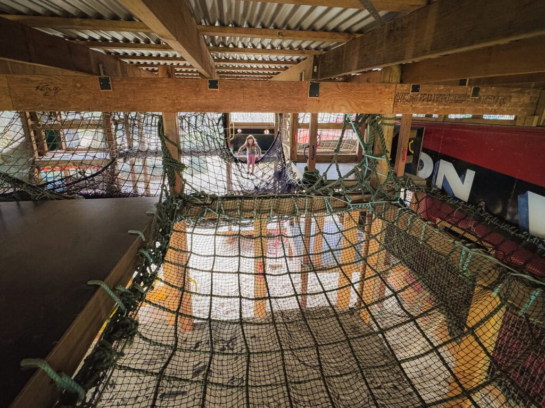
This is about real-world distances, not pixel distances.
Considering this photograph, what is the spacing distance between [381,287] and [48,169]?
20.6 feet

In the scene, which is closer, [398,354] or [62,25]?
[62,25]

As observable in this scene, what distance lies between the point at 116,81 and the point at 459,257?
2858 mm

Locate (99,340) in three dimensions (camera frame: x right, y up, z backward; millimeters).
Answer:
(-695, -548, -1129)

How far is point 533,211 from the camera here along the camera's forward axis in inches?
125

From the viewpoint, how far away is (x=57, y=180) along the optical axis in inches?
120

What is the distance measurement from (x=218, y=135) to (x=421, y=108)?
3331 mm

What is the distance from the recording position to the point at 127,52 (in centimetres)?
336

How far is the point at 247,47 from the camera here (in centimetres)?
304

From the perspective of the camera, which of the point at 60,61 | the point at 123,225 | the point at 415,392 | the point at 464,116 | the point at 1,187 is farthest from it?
the point at 464,116

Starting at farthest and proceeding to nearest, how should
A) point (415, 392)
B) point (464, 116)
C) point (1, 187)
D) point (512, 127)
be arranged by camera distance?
1. point (464, 116)
2. point (512, 127)
3. point (1, 187)
4. point (415, 392)

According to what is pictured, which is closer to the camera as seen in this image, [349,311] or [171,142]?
[349,311]

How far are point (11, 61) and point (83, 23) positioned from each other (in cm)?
95

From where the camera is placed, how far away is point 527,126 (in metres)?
3.28

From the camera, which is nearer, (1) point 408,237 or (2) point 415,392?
(2) point 415,392

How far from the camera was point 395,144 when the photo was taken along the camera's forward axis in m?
6.18

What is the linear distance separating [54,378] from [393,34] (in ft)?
7.13

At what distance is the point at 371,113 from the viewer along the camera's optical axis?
7.61 ft

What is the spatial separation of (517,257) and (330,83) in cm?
265

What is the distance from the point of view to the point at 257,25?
2.21 m

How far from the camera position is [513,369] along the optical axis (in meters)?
1.32

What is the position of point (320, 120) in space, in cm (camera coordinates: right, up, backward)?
(157, 273, -916)

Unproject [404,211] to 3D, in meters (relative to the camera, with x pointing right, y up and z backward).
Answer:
(1.14, -0.06, -2.43)
